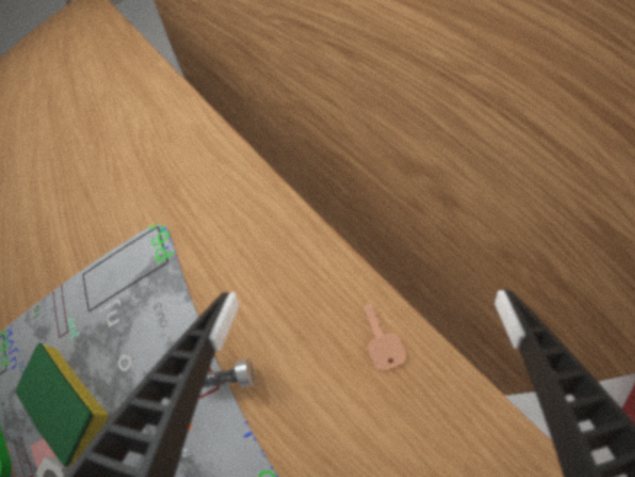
- Euclidean distance to the sponge at x=60, y=405 from fingertips: 25.6 centimetres.
- the key lateral position vs fingertips: Right: 1.2 centimetres.
- in-hand camera vertical offset from the gripper's centerline to the bolt: Down: 9.3 centimetres.
